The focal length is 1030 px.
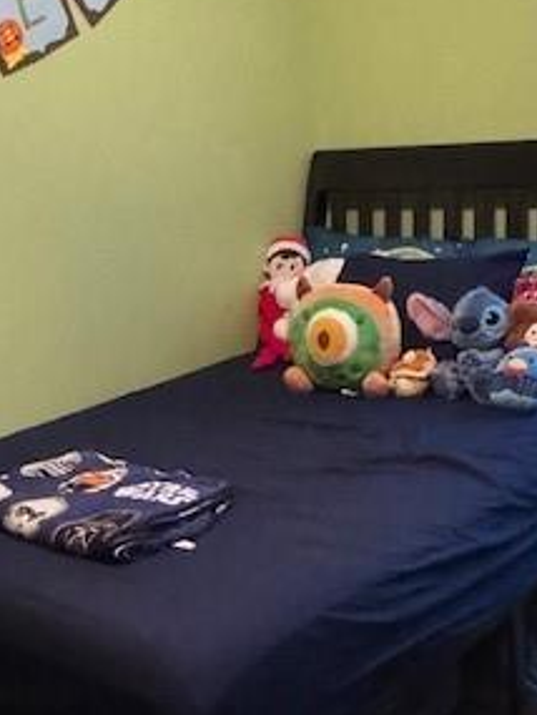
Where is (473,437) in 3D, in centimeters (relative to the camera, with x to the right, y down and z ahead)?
(46, 18, 237)

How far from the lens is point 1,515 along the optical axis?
2.01 meters

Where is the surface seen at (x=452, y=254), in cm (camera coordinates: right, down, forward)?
(53, -30, 300)

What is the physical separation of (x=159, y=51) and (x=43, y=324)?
35.0 inches

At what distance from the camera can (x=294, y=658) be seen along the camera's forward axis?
5.39ft

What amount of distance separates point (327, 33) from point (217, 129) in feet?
1.87

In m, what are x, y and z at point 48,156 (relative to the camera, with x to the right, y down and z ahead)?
(-0.59, -0.54, 2.75)

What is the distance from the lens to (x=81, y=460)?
91.1 inches

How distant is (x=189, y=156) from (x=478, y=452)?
4.53 feet

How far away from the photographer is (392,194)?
3.33m

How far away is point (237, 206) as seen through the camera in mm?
3310

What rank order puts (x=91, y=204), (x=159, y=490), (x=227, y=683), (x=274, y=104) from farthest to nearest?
(x=274, y=104) > (x=91, y=204) > (x=159, y=490) > (x=227, y=683)

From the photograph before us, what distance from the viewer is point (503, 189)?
3107mm

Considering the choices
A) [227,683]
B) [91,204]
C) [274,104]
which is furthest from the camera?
[274,104]

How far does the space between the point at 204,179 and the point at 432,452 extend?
1.31 meters

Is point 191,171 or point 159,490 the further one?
point 191,171

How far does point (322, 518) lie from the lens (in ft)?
6.60

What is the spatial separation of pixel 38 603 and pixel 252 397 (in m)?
1.23

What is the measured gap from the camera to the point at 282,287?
314 cm

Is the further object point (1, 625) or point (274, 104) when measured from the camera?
point (274, 104)

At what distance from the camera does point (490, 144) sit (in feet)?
10.2

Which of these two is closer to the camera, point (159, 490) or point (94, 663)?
point (94, 663)

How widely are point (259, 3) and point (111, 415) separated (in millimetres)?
1465
